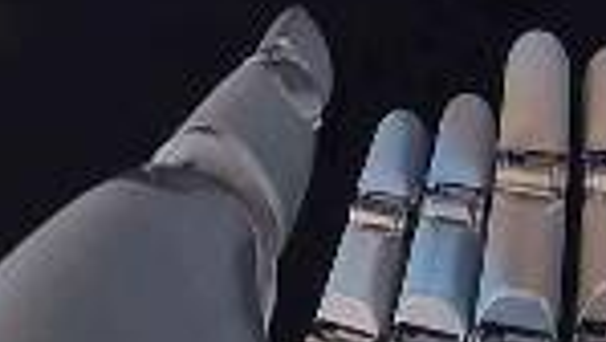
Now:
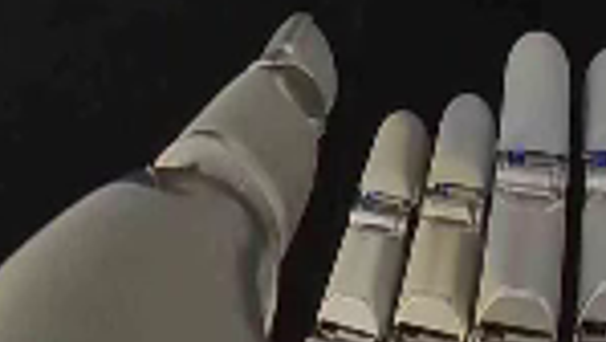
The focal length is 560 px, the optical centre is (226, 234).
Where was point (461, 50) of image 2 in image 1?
[460, 48]
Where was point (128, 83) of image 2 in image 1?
[133, 64]
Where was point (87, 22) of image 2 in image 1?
[93, 3]
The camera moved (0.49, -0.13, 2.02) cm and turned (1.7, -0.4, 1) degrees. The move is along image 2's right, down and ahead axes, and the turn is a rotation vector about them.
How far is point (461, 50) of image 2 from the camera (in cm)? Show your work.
In image 1: (460, 48)
Lens distortion: too large to triangulate
Estimated depth ≈ 47.9 cm
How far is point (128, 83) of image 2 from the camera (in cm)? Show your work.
In image 1: (133, 64)
Lens distortion: too large to triangulate
Estimated depth ≈ 64.7 cm
